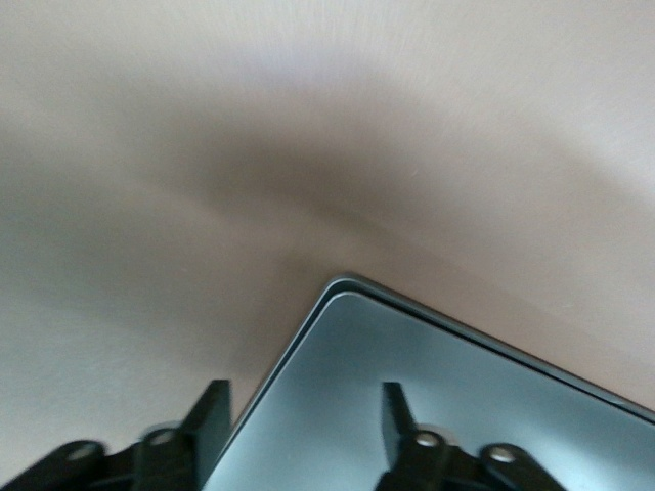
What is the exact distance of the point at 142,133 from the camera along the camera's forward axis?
5.65 inches

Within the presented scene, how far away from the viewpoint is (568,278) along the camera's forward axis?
0.605 ft

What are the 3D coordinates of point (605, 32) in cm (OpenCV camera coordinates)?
(9.6, -7.6, 13.8)

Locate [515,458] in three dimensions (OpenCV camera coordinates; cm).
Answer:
(4.8, 5.4, 10.2)

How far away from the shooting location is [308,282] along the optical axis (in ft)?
0.58

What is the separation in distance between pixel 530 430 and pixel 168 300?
0.686 ft

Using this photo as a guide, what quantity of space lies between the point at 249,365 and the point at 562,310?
156mm

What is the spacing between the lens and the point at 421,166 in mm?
156

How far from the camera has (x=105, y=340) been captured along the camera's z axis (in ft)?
0.60

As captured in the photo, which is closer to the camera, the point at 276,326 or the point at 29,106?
the point at 29,106

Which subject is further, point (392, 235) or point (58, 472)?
point (392, 235)

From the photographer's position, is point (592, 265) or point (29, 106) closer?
point (29, 106)

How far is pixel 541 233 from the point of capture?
0.567 ft

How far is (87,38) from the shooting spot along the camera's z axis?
129 mm

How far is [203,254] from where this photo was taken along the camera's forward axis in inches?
6.58

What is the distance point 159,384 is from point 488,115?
0.19 metres

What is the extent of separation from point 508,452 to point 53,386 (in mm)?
206

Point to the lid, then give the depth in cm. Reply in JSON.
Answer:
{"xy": [441, 368], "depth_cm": 19.9}
